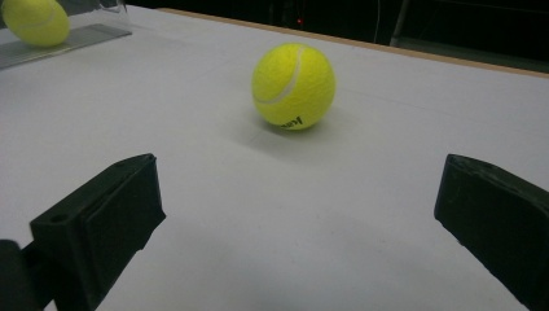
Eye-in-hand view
Prompt: The surface at (425, 250) further away than the surface at (102, 253)? Answer in JSON.
Response: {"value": true}

Prompt: Work out how far the surface at (311, 42) is from the surface at (102, 253). In centimetres, please. Round it. Answer in JSON.
Response: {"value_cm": 42}

Prompt: Where along the depth axis is the surface at (508, 149), counting from the camera, in centimetres? Round it. Answer in JSON.
Response: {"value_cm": 22}

Prompt: Give the depth of the surface at (392, 61) relative to the camera. In centimetres, please. Round it. Answer in JSON.
Response: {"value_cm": 37}

Prompt: What distance separates the surface at (311, 42) from the camera, in centimetres? Round it. Answer in JSON.
Response: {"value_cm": 43}

Prompt: Please report the distance between the lens and the surface at (304, 201). In centimetres, please. Round it. Answer in JSON.
Response: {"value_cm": 18}

Prompt: depth of the surface at (289, 223)
In centimetres, please. Round it. Answer in JSON.
Response: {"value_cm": 16}

